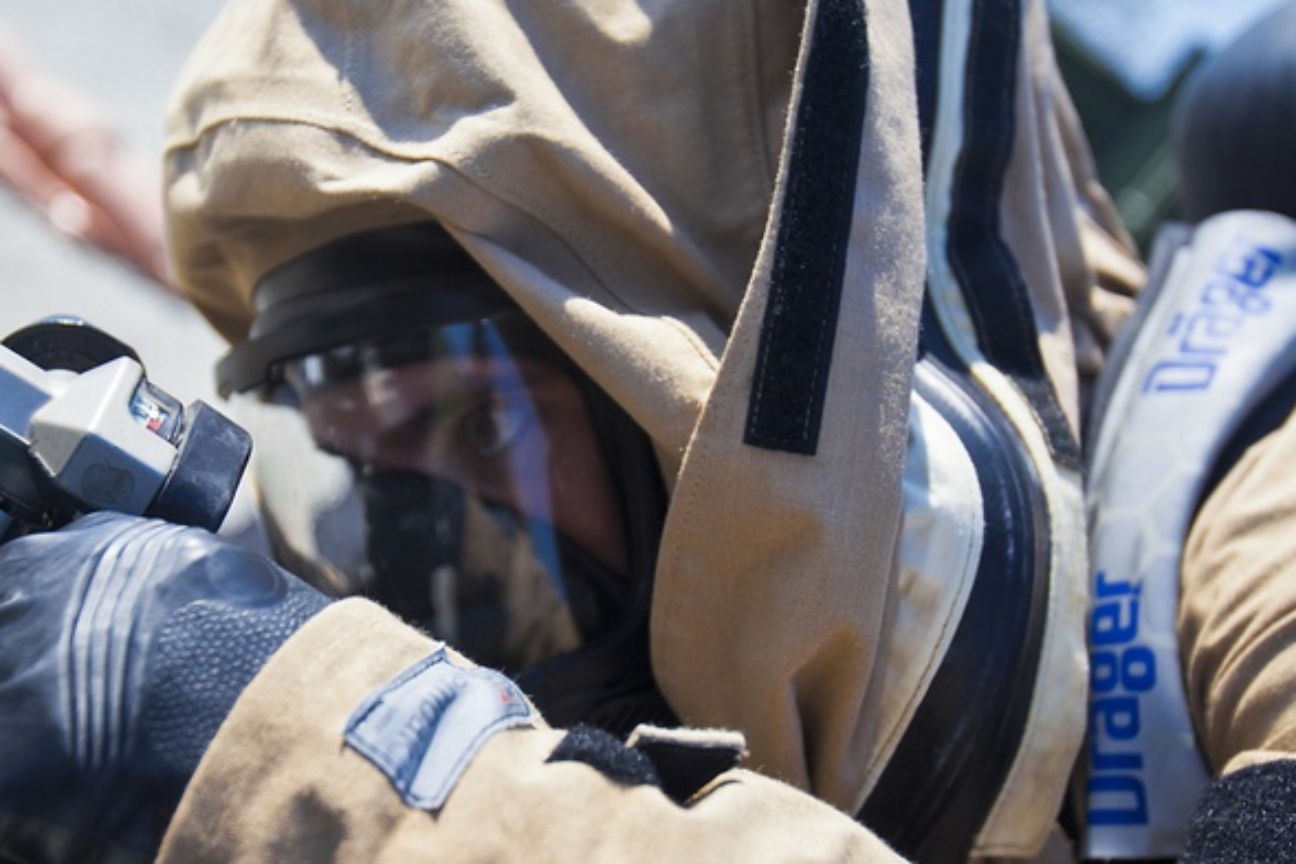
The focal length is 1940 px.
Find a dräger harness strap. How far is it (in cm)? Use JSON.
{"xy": [1162, 467], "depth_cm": 78.5}
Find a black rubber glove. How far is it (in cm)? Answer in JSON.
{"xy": [91, 695], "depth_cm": 52.3}
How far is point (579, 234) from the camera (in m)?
0.734
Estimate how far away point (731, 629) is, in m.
0.690
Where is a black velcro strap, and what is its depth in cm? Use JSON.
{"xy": [810, 176], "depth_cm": 67.6}
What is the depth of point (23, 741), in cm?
51.5
